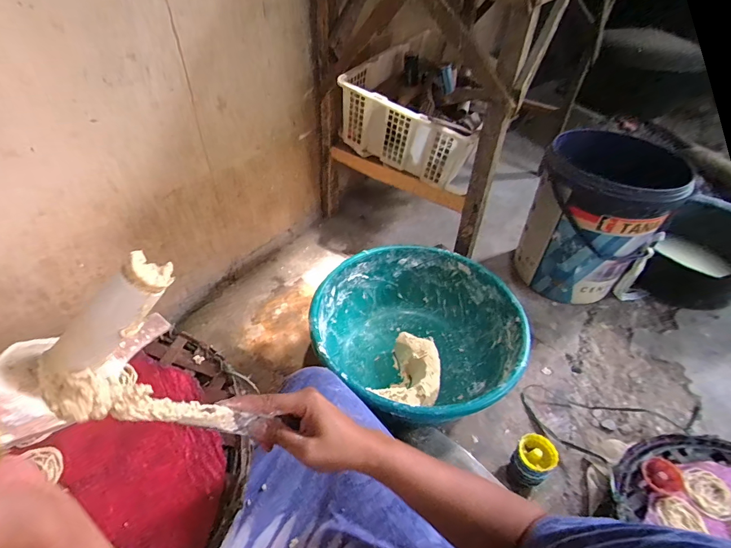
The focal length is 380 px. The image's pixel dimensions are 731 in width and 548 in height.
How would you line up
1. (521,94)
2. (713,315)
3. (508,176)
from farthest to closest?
(508,176)
(713,315)
(521,94)

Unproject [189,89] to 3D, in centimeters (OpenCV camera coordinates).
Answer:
(-34.1, -35.8, 73.5)

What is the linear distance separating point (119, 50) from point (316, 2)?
0.473 m

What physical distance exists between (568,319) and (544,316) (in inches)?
2.87

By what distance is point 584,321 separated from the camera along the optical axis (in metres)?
1.020

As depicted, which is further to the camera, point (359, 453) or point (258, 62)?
point (258, 62)

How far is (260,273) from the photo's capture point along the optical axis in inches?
43.36

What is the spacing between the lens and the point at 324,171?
1.172 m

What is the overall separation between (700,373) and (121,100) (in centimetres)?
137.2

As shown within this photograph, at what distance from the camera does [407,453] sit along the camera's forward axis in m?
0.396

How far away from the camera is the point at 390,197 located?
134.0 centimetres

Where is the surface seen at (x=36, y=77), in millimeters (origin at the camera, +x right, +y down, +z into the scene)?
(-471, -281, 543)

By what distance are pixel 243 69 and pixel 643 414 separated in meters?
1.132

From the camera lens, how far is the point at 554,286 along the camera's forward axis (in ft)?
3.458

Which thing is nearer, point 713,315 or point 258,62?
point 258,62

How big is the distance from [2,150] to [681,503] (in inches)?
47.74

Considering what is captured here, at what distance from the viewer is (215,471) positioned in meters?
0.433

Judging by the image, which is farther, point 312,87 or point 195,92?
point 312,87

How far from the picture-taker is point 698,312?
110.9cm

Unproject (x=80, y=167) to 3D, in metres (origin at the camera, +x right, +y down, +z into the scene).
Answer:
(-0.481, -0.180, 0.640)

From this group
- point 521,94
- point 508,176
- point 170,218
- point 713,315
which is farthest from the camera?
point 508,176

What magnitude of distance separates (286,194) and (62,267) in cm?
56.6

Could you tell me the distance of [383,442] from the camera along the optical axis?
39.0cm
